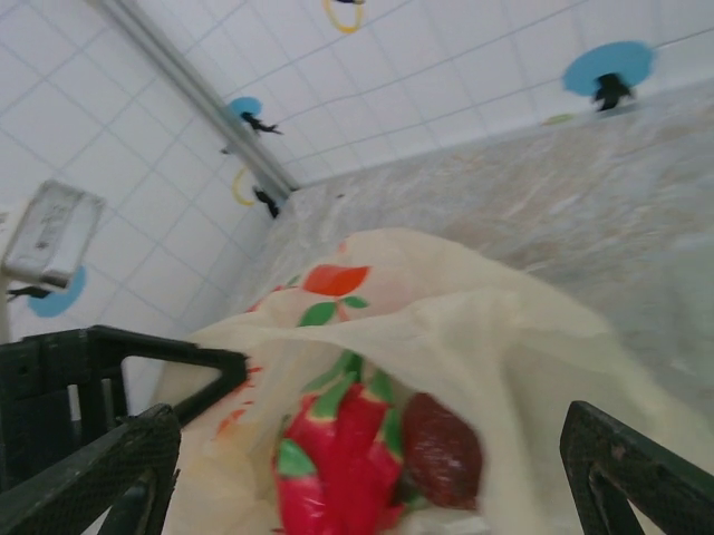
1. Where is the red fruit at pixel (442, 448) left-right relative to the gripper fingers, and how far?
1.9 inches to the right
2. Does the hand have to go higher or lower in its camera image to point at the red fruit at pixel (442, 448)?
down
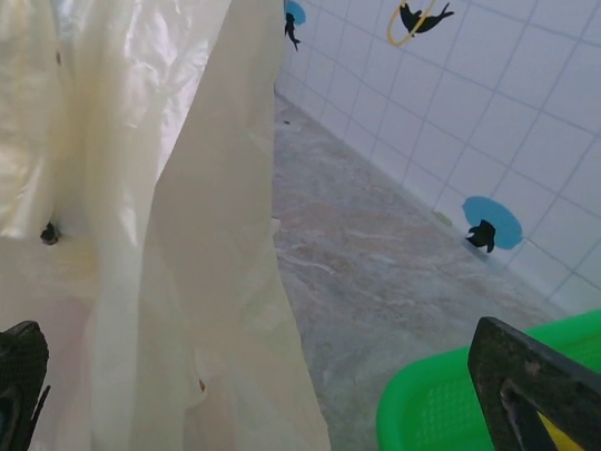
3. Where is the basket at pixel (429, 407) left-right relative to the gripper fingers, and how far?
5.3 inches to the right
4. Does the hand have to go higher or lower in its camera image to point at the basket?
down
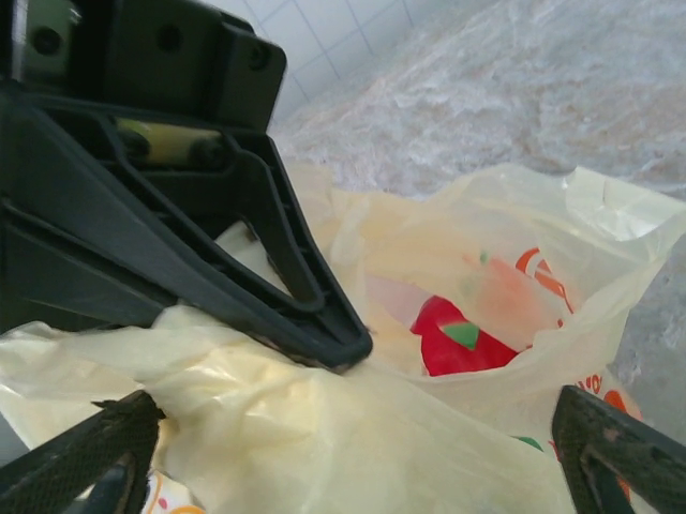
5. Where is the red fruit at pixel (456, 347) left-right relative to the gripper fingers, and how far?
2.7 inches to the right
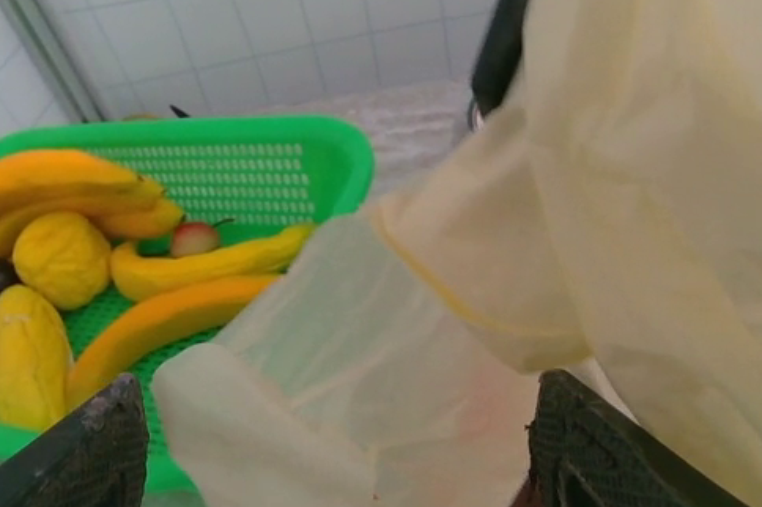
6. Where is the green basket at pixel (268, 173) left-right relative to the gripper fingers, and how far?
2.0 inches to the left
